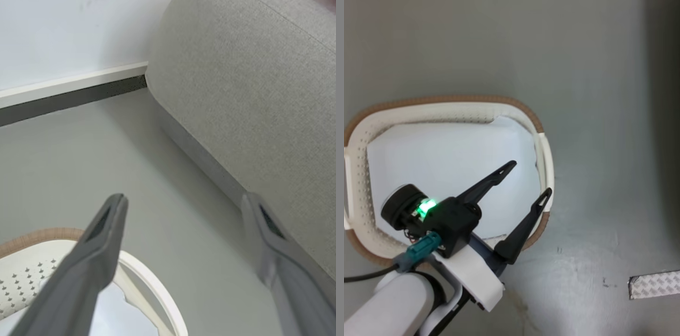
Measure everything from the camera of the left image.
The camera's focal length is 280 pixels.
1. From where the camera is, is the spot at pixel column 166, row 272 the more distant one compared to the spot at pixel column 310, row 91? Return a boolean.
true
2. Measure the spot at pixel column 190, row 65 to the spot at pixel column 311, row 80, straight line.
18.2 cm
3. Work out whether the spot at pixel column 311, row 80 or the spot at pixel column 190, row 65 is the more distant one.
the spot at pixel column 190, row 65
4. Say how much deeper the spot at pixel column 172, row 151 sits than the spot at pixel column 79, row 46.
8.3 cm
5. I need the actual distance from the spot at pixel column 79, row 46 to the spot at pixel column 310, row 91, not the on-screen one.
40.5 cm
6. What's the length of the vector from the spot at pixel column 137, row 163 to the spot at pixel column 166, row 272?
22.3 cm
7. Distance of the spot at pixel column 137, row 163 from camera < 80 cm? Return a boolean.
true
